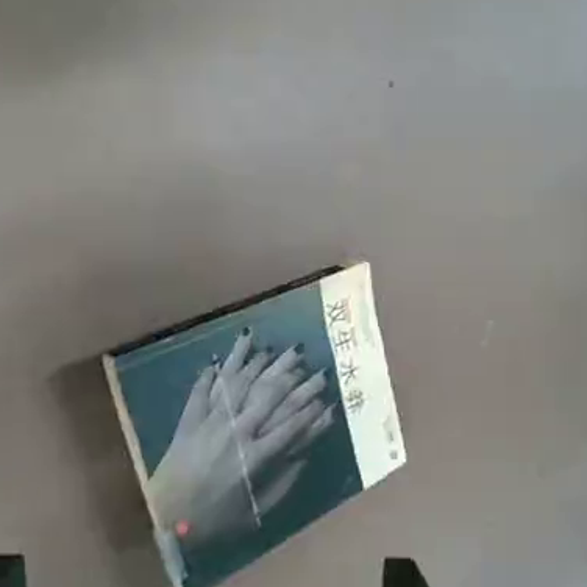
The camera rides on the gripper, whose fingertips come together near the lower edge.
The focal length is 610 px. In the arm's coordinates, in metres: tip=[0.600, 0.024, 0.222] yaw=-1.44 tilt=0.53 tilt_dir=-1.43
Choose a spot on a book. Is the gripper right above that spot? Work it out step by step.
Book: at (253, 426)
Where the gripper would land: (37, 418)
Gap right in the picture: about 0.131 m
Gap up in the picture: about -0.015 m
Picture right, in the arm's axes = (cos(yaw), sin(yaw)) = (cos(-1.44), sin(-1.44)) = (0.130, -0.991)
Picture up, in the arm's axes = (-sin(yaw), cos(yaw)) = (0.991, 0.130)
Move = gap right * picture right + gap up * picture up = 0.131 * (0.130, -0.991) + (-0.015) * (0.991, 0.130) = (0.002, -0.132) m
Goal = tip + move = (0.600, 0.024) + (0.002, -0.132) = (0.602, -0.108) m
Length of the move = sqrt(0.002^2 + (-0.132)^2) = 0.132 m
Lined up (within 0.02 m)? 0.132 >= 0.02, so no
